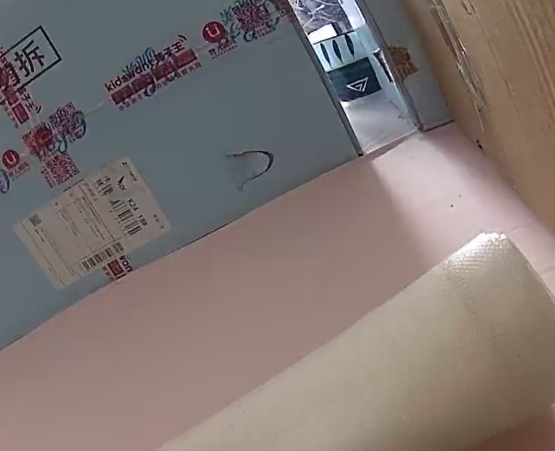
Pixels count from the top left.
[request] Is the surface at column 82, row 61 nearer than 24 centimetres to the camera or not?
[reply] No
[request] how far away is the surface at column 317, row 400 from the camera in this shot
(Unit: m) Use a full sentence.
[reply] The depth of the surface at column 317, row 400 is 0.122 metres.
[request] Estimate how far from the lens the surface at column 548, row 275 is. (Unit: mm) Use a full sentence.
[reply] Looking through the camera, the surface at column 548, row 275 is about 202 millimetres away.
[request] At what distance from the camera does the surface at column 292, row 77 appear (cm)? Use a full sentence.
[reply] The camera sees the surface at column 292, row 77 at a depth of 41.6 centimetres.
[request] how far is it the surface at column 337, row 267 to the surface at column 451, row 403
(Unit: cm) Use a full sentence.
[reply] A straight line from the surface at column 337, row 267 to the surface at column 451, row 403 would be 18.5 centimetres long.
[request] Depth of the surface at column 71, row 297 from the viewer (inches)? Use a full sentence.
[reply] The depth of the surface at column 71, row 297 is 18.6 inches.
